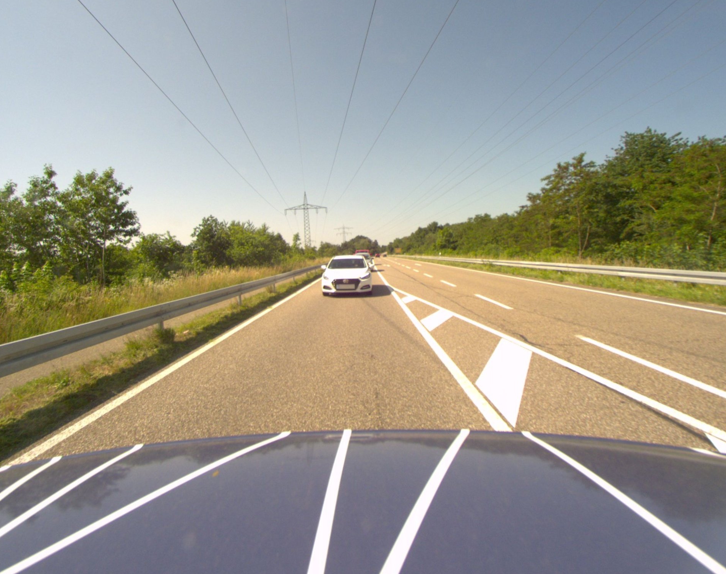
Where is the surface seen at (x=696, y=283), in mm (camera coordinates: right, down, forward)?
(8567, -123, 9367)

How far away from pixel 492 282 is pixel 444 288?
3.09 metres

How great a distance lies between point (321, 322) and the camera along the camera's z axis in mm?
8589

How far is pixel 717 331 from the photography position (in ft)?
22.4

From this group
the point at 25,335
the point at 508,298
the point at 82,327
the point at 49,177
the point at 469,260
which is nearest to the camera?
the point at 25,335

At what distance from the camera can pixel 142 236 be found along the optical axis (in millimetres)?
22579

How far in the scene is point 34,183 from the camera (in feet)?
55.1

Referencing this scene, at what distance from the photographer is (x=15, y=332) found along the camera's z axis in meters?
7.07

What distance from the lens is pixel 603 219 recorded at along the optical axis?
31.1m

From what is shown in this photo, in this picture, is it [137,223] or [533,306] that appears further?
[137,223]

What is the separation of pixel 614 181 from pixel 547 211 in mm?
8069

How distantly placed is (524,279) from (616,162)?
2026 cm

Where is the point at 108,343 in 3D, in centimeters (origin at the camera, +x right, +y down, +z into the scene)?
(-348, 77, 468)

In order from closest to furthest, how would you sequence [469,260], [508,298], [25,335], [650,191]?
[25,335]
[508,298]
[650,191]
[469,260]

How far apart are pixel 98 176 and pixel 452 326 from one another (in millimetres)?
21840

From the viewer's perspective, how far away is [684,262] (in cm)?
1316

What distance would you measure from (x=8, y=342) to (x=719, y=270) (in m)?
20.3

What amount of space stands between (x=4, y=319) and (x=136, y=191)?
54.8ft

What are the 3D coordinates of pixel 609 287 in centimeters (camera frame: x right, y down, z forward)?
(838, -2, 1229)

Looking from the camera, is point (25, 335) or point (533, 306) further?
point (533, 306)

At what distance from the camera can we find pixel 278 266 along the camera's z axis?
2995 cm

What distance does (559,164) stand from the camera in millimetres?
27419

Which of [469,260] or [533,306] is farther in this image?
[469,260]
